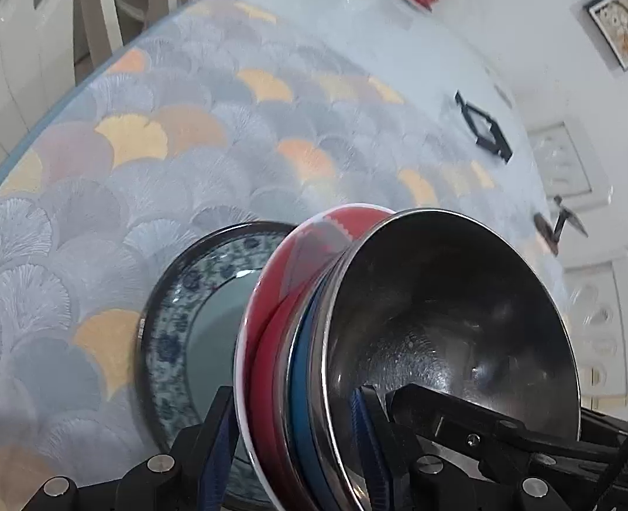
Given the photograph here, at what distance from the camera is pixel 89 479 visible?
128mm

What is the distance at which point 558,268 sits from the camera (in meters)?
0.558

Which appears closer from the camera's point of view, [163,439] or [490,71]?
[163,439]

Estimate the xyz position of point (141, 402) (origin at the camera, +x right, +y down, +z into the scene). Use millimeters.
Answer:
(-80, 66, 141)

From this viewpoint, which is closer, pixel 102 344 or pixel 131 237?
pixel 102 344

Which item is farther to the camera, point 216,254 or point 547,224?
point 547,224

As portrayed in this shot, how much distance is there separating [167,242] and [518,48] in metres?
1.163

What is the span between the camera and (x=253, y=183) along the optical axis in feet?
0.826

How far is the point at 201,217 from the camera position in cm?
22.1

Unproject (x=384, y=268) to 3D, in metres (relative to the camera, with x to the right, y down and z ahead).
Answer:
(0.026, 0.004, 0.129)

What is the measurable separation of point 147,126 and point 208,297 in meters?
0.134

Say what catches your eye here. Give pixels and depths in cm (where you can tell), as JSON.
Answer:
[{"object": "grey fan-patterned cloth", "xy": [65, 204], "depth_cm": 17.3}, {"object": "blue-and-white patterned plate", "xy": [177, 322], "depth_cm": 16.9}, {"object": "blue bowl", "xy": [299, 381], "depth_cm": 9.0}, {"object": "steel bowl", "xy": [446, 311], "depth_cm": 14.4}, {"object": "red bowl", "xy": [281, 314]}]

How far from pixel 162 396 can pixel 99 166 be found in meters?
0.147

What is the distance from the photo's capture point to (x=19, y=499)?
4.00 inches

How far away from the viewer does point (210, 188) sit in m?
0.231

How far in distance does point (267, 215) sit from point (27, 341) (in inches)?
6.85

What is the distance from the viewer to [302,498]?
83mm

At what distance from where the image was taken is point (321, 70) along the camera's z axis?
14.14 inches
